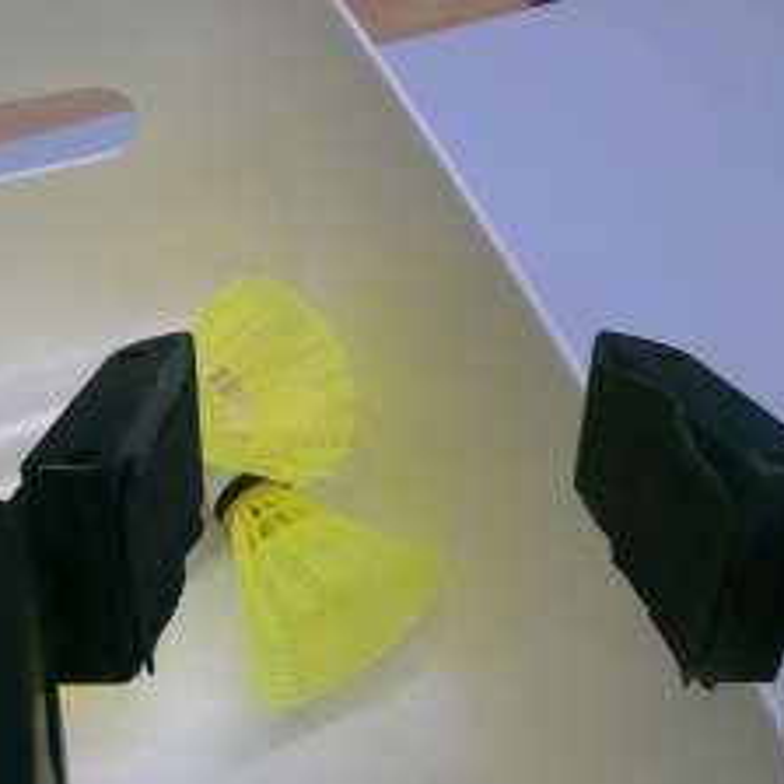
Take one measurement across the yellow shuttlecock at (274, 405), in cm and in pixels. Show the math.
True span: about 6.2 cm
Endpoints: (274, 281), (274, 477)
Span in pixels = 477 - 281 = 196 px
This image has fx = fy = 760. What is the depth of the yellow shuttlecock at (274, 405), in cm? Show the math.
Distance from the camera = focal length * true span / span in pixels = 760 * 6.2 / 196 = 24.0 cm
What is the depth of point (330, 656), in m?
0.23
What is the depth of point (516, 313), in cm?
15.2
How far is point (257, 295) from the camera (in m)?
0.23
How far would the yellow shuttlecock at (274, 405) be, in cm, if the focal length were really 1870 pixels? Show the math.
Distance from the camera = focal length * true span / span in pixels = 1870 * 6.2 / 196 = 59.2 cm
